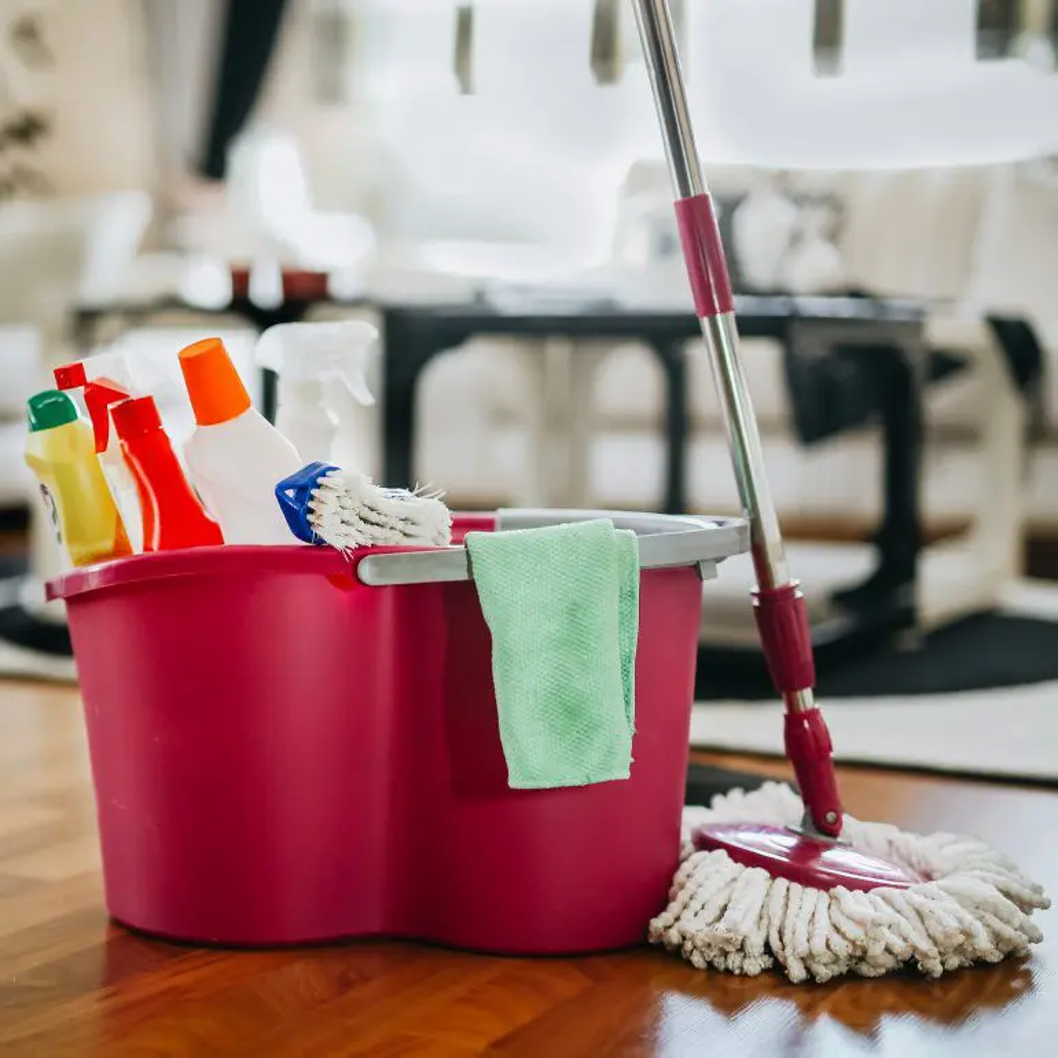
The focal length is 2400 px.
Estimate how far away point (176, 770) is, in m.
1.603
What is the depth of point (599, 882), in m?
1.612
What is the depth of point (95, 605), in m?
1.631
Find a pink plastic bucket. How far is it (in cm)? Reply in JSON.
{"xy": [363, 748], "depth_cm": 160.4}
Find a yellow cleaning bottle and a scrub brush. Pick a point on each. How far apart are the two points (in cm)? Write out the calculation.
Yellow cleaning bottle: at (73, 481), depth: about 166.9 cm
Scrub brush: at (360, 510), depth: about 156.5 cm
Difference in the image plane: about 20.8 cm
Depth difference = 166.9 - 156.5 = 10.4 cm
Straight-line distance = sqrt(difference in the image plane^2 + depth difference^2) = sqrt(20.8^2 + 10.4^2) = 23.3 cm
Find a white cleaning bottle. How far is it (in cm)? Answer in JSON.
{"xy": [235, 451], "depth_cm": 161.9}
